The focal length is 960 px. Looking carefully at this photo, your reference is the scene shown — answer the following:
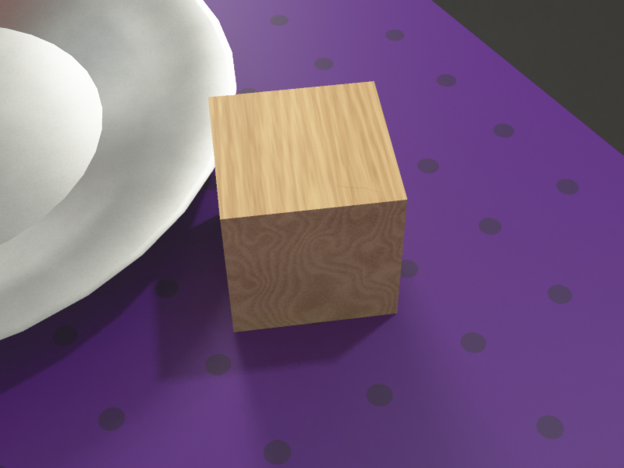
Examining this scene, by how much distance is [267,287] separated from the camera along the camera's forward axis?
295 millimetres

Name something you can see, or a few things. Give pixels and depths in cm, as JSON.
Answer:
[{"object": "block", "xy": [308, 205], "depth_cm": 27.3}]

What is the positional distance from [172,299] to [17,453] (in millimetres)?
69

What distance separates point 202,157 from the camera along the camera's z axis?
334 mm

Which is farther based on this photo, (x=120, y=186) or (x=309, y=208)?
(x=120, y=186)

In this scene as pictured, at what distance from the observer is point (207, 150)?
1.102ft

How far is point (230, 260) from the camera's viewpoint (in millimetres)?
283

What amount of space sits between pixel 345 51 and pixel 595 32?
1.29 meters

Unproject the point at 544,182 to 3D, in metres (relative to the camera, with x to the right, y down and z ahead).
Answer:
(0.085, -0.019, 0.353)

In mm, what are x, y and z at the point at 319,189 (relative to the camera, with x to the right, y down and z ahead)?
(2, -13, 277)

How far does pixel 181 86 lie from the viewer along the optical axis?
1.208 ft

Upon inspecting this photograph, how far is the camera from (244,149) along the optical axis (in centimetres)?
28.9

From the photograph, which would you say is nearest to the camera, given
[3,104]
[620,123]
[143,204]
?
[143,204]

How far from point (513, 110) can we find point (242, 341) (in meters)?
0.15

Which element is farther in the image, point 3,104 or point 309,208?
point 3,104

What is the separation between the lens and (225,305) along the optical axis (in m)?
0.32

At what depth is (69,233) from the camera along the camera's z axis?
12.81 inches

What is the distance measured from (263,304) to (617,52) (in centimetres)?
138.4
